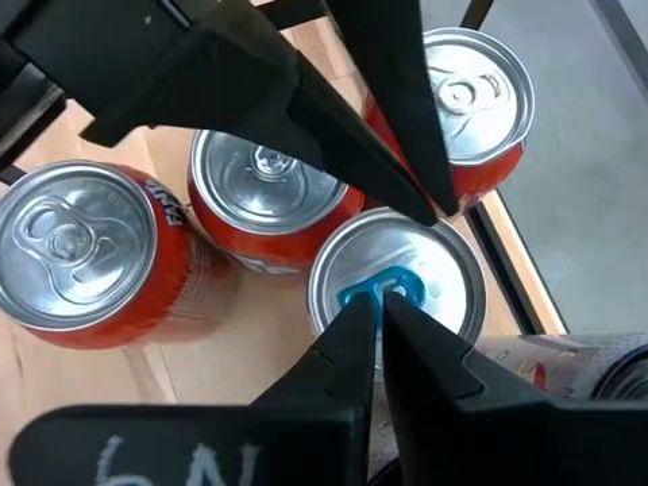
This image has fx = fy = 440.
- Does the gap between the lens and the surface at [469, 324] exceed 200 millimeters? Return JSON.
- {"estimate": false}
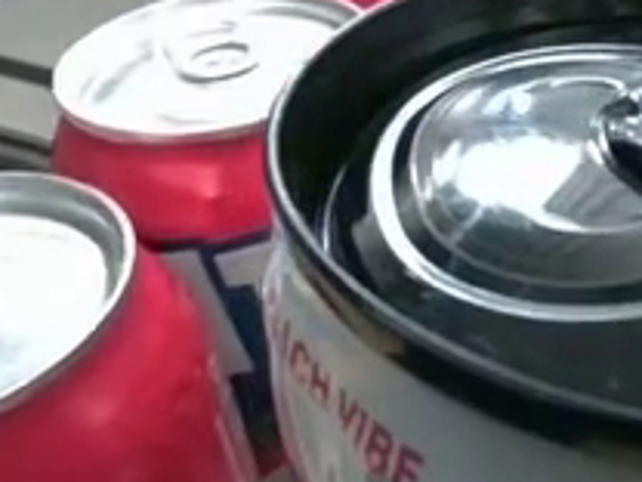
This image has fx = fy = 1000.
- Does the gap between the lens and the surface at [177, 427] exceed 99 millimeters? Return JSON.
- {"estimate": true}
